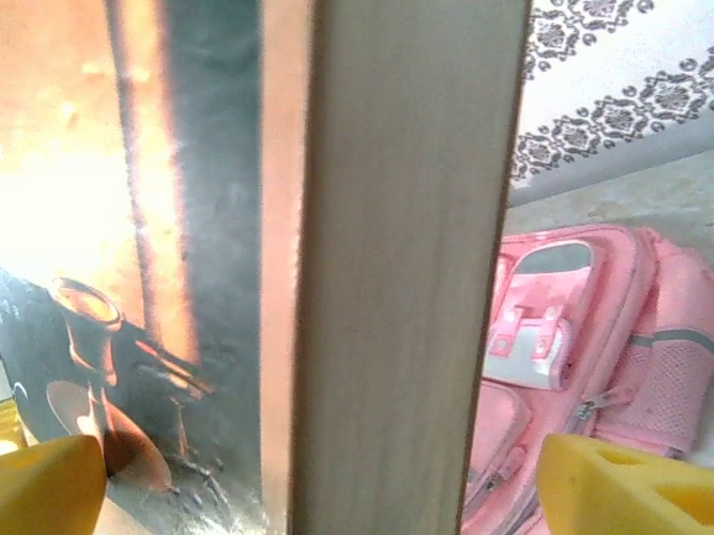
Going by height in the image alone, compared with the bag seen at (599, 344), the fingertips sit lower.
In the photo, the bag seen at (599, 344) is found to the right of the gripper.
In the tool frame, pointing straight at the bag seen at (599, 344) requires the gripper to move down.
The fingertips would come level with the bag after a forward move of 27cm.
